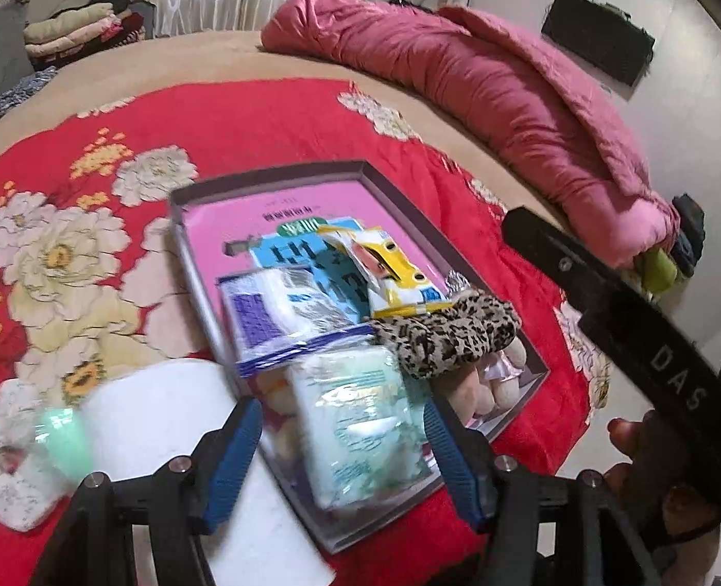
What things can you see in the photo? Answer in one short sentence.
I can see an open box holding several packets and a leopard-print item, a white rounded object, a rolled pink quilt and a black gripper.
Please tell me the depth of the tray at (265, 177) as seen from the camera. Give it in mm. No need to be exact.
298
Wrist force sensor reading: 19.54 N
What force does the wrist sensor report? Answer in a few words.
19.54 N
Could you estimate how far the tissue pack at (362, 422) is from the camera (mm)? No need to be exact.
133
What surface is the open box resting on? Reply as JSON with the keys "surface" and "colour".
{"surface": "flower-patterned fabric", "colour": "red"}
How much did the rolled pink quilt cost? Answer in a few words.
Can't tell from the photo.
